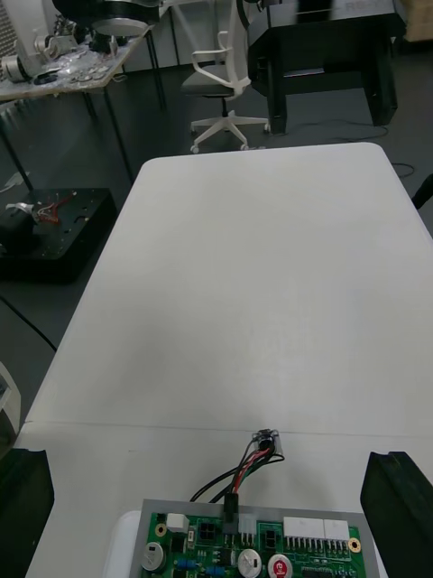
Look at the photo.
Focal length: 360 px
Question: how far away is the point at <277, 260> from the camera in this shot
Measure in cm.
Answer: Approximately 73.5 cm.

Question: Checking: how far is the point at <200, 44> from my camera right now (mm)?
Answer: Approximately 4216 mm.

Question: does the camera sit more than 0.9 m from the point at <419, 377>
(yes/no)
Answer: No.

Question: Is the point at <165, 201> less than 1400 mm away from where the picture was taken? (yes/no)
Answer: Yes.

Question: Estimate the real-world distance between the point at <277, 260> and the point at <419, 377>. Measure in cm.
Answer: Approximately 33.4 cm.

